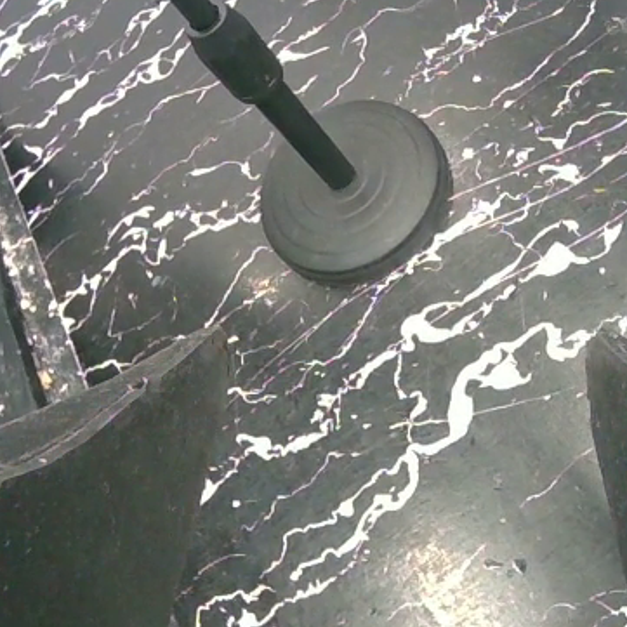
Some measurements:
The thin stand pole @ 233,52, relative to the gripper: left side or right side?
left
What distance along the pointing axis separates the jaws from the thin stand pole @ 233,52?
148 millimeters
